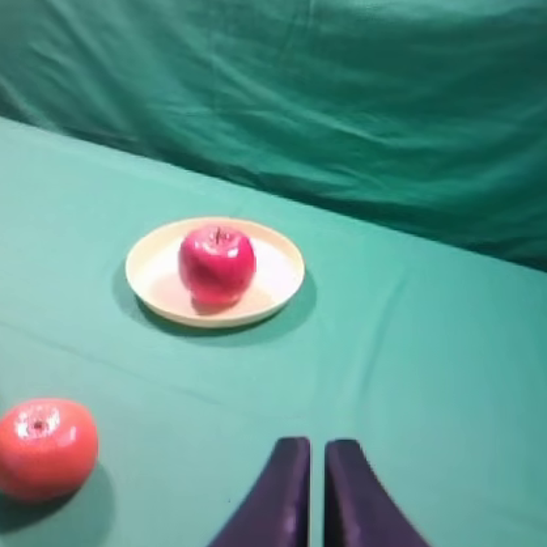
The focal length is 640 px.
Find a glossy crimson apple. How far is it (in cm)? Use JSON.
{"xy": [42, 448], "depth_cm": 44.4}
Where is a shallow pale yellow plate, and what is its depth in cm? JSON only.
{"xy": [152, 274], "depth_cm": 68.7}
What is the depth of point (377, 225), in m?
0.813
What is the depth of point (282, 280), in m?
0.697
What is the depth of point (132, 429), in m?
0.528
